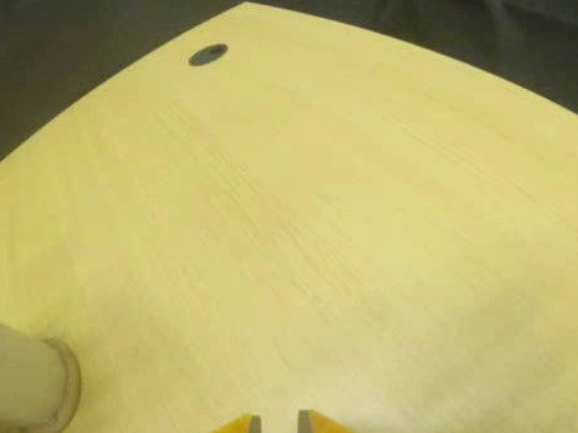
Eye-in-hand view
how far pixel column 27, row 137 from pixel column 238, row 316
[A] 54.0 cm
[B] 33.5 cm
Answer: [A]
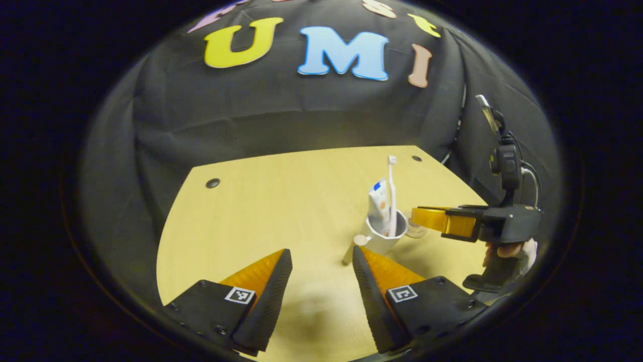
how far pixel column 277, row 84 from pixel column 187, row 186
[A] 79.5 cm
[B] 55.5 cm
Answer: [B]
